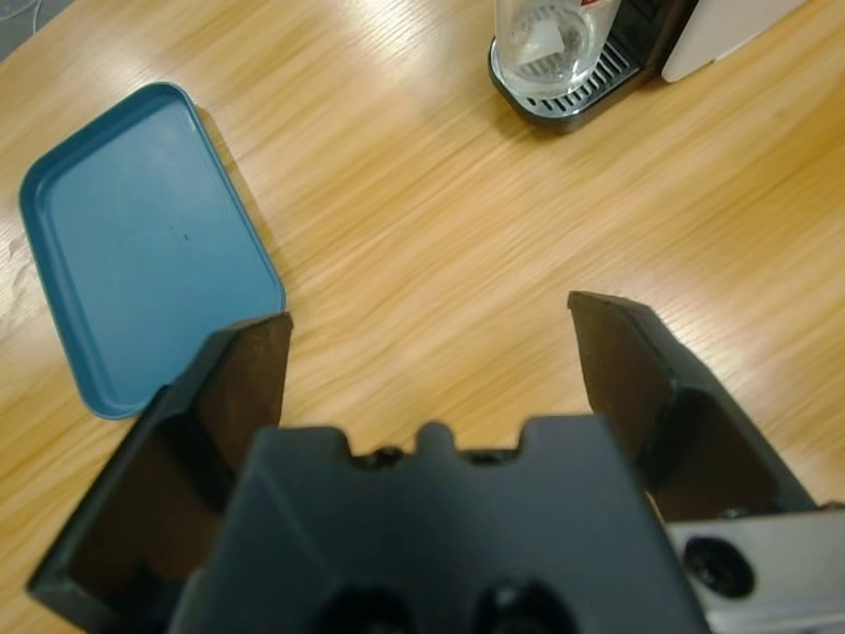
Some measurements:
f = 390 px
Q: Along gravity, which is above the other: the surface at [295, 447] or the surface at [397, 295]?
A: surface at [295, 447]
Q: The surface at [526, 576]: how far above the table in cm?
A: 21.8
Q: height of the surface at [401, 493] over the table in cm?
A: 21.2
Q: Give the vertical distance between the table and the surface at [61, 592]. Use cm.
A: 21.7
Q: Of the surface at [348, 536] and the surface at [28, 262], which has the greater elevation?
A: surface at [348, 536]
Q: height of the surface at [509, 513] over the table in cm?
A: 21.3
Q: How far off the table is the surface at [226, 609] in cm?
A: 22.3
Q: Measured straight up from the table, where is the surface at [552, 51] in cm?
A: 6.3
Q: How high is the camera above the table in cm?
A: 26.3
